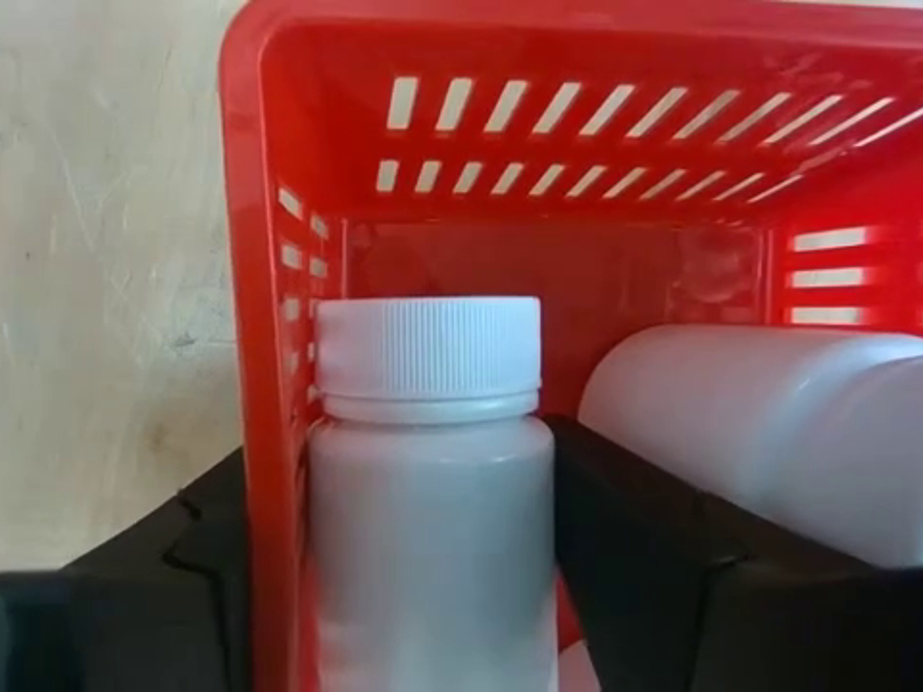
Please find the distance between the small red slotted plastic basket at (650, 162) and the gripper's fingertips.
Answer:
Roughly 0.058 m.
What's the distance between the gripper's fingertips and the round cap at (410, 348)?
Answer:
Around 0.034 m to the round cap at (410, 348).
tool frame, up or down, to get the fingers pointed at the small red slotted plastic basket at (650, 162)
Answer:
You'd move up.
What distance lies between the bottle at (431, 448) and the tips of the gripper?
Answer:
0.030 m.
